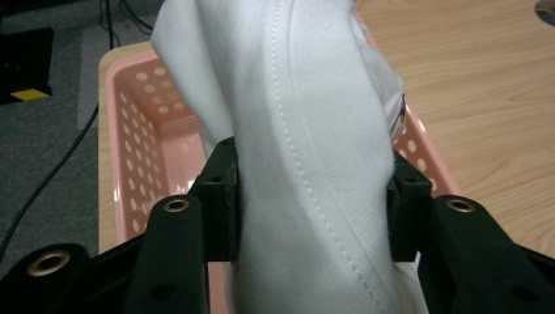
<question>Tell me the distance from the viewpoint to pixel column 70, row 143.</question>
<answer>About 38.5in.</answer>
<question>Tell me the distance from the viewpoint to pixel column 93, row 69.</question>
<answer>About 43.4in.</answer>
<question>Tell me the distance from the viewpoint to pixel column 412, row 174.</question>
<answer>About 3.2in.</answer>
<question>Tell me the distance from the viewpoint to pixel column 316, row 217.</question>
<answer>About 2.7in.</answer>
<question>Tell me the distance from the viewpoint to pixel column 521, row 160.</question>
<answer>About 10.7in.</answer>
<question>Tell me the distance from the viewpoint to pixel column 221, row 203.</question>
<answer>About 3.0in.</answer>
